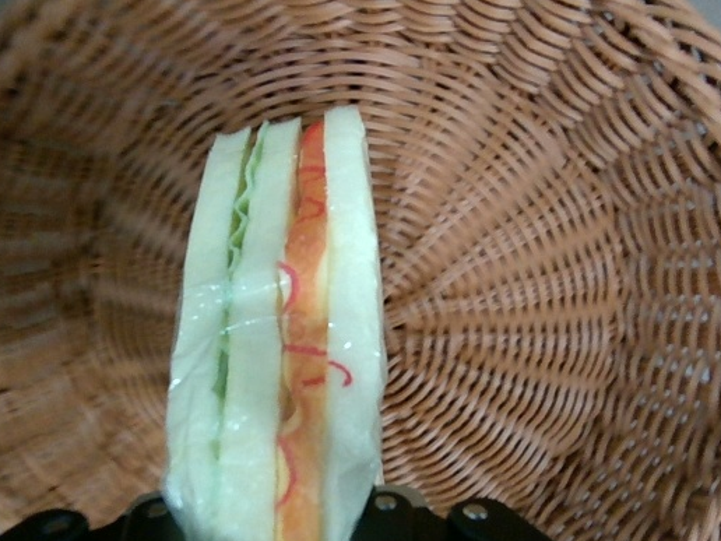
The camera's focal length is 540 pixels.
The nearer to the camera, of the woven wicker basket located at (587,253) and the sandwich located at (281,380), is the sandwich.
For the surface at (403,44) versus the surface at (153,406), the deeper object is the surface at (153,406).
Looking through the camera, the surface at (447,509) is about 23.4 centimetres away.
The depth of the surface at (225,112) is 20.2 centimetres.
The camera is separated from the surface at (671,313) by 19.5 centimetres.
